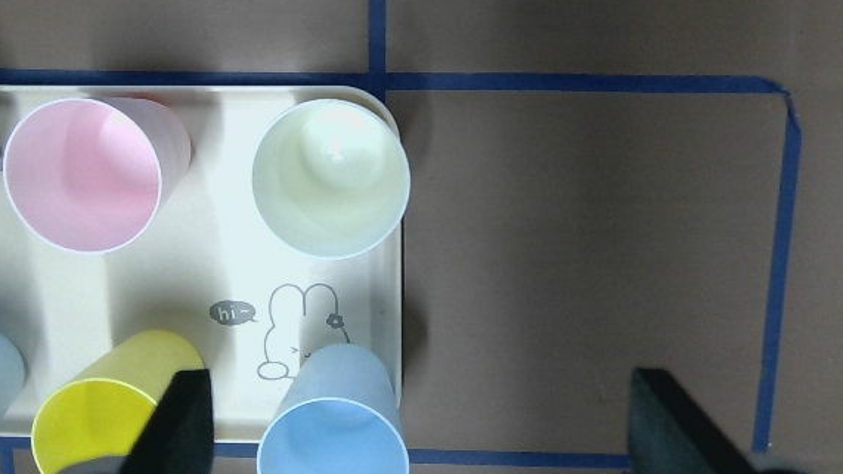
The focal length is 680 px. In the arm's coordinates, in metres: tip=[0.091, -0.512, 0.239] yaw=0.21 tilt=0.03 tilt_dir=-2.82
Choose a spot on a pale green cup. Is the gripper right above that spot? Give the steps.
Pale green cup: at (332, 174)
Going straight down, the gripper lands at: (409, 185)
Gap right in the picture: about -0.046 m
Gap up in the picture: about 0.007 m
Picture right, in the arm's axes = (cos(yaw), sin(yaw)) = (cos(0.21), sin(0.21)) = (0.978, 0.208)
Picture up, in the arm's axes = (-sin(yaw), cos(yaw)) = (-0.208, 0.978)
Move = gap right * picture right + gap up * picture up = -0.046 * (0.978, 0.208) + 0.007 * (-0.208, 0.978) = (-0.046, -0.003) m
Goal = tip + move = (0.091, -0.512) + (-0.046, -0.003) = (0.045, -0.515) m
Distance to move = sqrt((-0.046)^2 + (-0.003)^2) = 0.046 m
Lined up (within 0.02 m)? 0.046 >= 0.02, so no
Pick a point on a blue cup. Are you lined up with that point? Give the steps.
Blue cup: at (332, 442)
Going straight down, the gripper lands at: (409, 185)
Gap right in the picture: about -0.049 m
Gap up in the picture: about -0.154 m
Picture right, in the arm's axes = (cos(yaw), sin(yaw)) = (cos(0.21), sin(0.21)) = (0.978, 0.208)
Picture up, in the arm's axes = (-sin(yaw), cos(yaw)) = (-0.208, 0.978)
Move = gap right * picture right + gap up * picture up = -0.049 * (0.978, 0.208) + (-0.154) * (-0.208, 0.978) = (-0.016, -0.161) m
Goal = tip + move = (0.091, -0.512) + (-0.016, -0.161) = (0.075, -0.673) m
Distance to move = sqrt((-0.016)^2 + (-0.161)^2) = 0.162 m
Lined up (within 0.02 m)? 0.162 >= 0.02, so no
